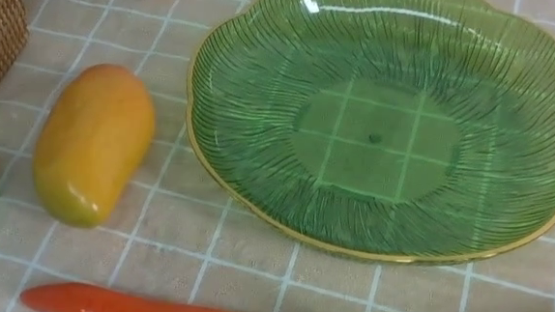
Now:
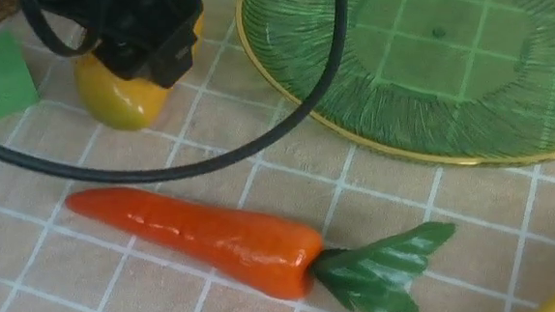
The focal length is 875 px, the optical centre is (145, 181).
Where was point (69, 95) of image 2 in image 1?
[25, 193]
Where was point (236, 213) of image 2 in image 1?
[186, 308]
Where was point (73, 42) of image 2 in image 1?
[30, 142]
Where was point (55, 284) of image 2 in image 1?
out of view
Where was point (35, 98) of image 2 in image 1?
out of view
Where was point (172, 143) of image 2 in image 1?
[125, 240]
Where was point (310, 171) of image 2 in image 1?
[257, 268]
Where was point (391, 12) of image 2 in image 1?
[331, 118]
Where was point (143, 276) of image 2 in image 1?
out of view
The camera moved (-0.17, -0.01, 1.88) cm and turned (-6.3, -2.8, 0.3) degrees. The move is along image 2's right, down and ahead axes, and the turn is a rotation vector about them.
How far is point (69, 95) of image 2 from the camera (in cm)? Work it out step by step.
Match in image 1: (25, 193)
Lens distortion: small
Without the rotation = (25, 193) rotated by (6.3, 2.8, -0.3) degrees = (68, 97)
Disparity in y = 97 − 95 = 2 px, too small to triangulate
Depth ≈ 53.9 cm
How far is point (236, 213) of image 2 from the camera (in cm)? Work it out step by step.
Match in image 1: (186, 308)
Lens distortion: small
Without the rotation = (186, 308) rotated by (6.3, 2.8, -0.3) degrees = (229, 211)
Disparity in x = 229 − 236 = -7 px, too small to triangulate
Depth ≈ 44.7 cm
